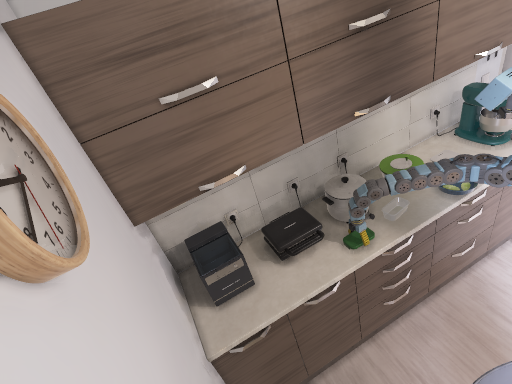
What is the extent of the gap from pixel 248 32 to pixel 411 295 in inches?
75.45

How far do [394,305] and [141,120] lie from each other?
1.89 meters

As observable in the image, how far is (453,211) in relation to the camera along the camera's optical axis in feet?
5.83

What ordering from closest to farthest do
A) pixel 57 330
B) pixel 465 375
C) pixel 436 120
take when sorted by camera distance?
pixel 57 330 < pixel 465 375 < pixel 436 120

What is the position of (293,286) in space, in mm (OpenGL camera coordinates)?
(192, -483, -1531)

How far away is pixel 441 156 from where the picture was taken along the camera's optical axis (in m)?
2.04

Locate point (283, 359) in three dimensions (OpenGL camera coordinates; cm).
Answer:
(15.3, -93.2, -166.6)

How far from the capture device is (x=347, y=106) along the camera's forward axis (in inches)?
56.31

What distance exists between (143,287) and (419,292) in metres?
1.90

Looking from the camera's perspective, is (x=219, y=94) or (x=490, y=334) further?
(x=490, y=334)

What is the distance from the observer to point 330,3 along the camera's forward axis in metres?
1.18

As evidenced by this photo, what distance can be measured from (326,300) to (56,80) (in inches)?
59.38

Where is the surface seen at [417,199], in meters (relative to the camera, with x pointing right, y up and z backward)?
(0.970, -0.045, -1.799)

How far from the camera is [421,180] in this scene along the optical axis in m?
1.36

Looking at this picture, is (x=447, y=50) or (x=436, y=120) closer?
(x=447, y=50)

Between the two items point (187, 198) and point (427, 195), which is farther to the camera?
point (427, 195)

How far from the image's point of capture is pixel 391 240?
1.60 metres

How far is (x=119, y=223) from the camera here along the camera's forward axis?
1.02 m

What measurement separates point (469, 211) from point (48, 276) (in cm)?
217.6

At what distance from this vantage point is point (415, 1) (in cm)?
134.1

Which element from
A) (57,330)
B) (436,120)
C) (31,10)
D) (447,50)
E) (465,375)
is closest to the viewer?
(57,330)

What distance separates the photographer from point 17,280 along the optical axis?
1.198ft

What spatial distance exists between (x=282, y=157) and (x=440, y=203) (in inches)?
37.30
